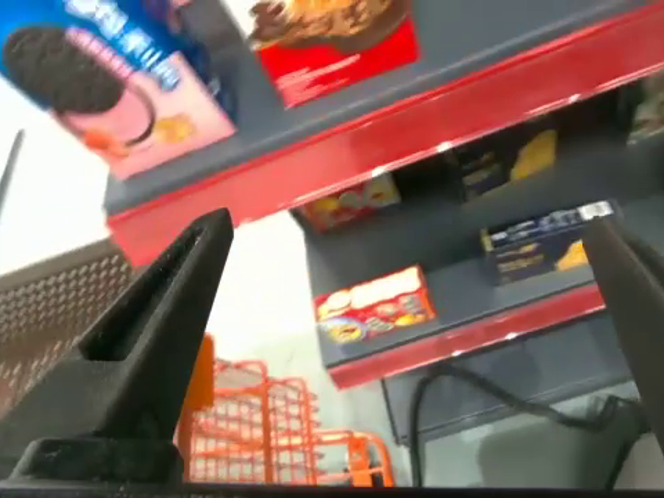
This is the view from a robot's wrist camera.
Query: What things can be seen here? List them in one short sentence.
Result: There are dark shelves with red edges, several food boxes, an orange wire basket or cart, a black cable and black gripper fingers.
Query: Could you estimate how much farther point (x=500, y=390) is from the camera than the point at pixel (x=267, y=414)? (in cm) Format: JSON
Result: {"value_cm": 36.4}
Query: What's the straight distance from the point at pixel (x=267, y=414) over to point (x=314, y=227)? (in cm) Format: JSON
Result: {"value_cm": 31.3}
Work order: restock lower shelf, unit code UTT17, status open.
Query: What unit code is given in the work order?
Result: The unit code is UTT17.
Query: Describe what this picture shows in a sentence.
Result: A tilted, slightly blurry view past two black gripper fingers shows dark shelves with red edges holding a few colorful boxes, with an orange wire frame and a black cable below.
